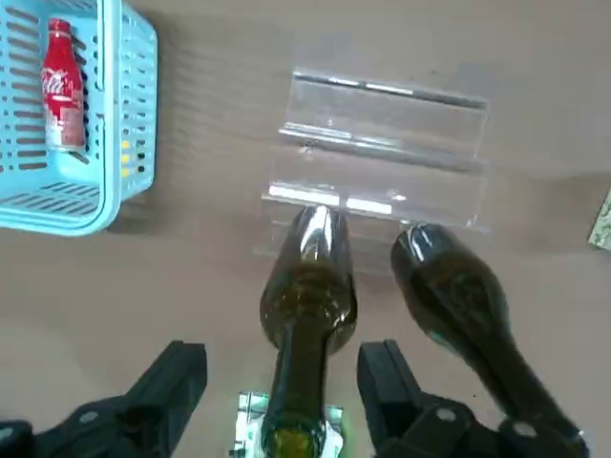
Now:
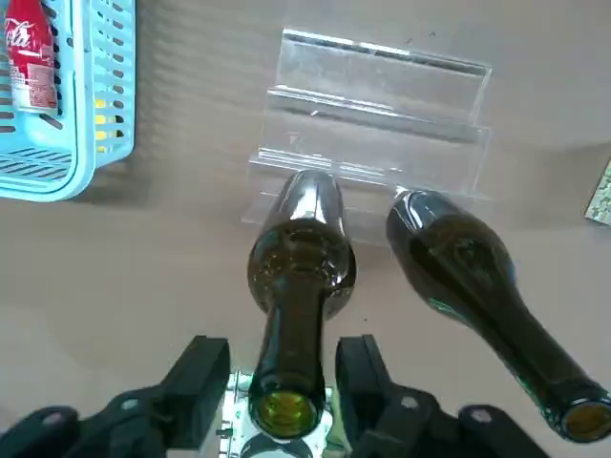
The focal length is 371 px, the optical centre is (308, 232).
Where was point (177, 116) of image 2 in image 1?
[194, 151]
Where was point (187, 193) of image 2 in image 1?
[203, 222]
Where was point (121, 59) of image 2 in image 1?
[144, 101]
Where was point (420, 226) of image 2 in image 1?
[421, 260]
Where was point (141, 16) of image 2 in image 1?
[163, 60]
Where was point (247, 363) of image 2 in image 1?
[259, 384]
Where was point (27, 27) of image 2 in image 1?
[61, 75]
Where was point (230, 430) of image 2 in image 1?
[243, 451]
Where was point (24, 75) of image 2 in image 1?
[57, 118]
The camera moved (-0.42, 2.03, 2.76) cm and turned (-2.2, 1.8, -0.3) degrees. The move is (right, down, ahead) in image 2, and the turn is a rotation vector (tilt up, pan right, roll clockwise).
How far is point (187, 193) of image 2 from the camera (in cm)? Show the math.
Same point in image 1: (203, 222)
Lens distortion: small
Corrected for the turn = (203, 222) rotated by (2.2, -1.8, 0.3) degrees = (190, 207)
Parallax in y = 207 − 193 = 14 px
Pixels from centre = 207 − 232 = -25 px
Depth = (focal length × move down − pixels from centre × move ahead) / parallax = (371 × 2.03 − (-25) × 2.76) / 14 = (753.13 − (-69)) / 14 = 822.13 / 14 = 58.7 cm
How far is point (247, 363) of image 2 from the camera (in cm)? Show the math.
Same point in image 1: (259, 384)
Lens distortion: small
Corrected for the turn = (259, 384) rotated by (2.2, -1.8, 0.3) degrees = (247, 368)
Parallax in y = 368 − 363 = 5 px, too small to triangulate
Estimated depth ≈ 67.6 cm
